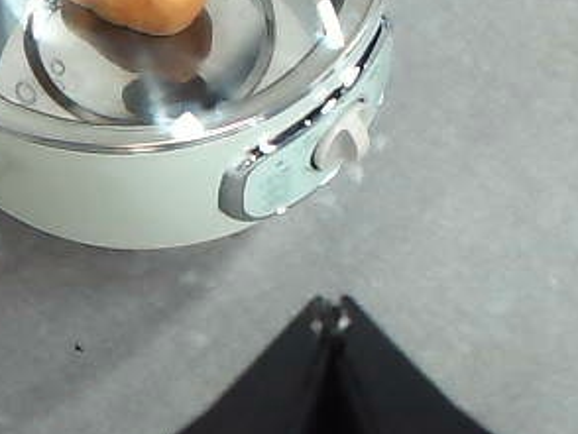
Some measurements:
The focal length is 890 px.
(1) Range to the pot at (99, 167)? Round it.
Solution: 37 cm
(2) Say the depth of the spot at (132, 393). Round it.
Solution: 46 cm
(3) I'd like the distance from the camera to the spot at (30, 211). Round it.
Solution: 44 cm
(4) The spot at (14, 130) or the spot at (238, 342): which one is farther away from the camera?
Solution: The spot at (238, 342)
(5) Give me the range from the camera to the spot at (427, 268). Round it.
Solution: 49 cm
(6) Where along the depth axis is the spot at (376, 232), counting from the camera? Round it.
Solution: 50 cm
